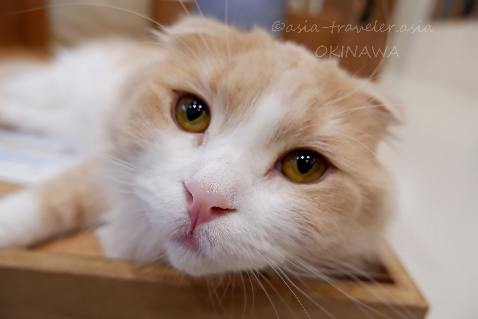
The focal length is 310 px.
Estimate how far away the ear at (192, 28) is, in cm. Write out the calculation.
Edge pixels: (153, 32), (226, 24)
Real size ≈ 4.2 cm
Apparent size = √((226 − 153)² + (32 − 24)²) = 73 px
Distance from the camera = focal length × real size ÷ apparent size = 310 × 4.2 ÷ 73 = 17.8 cm
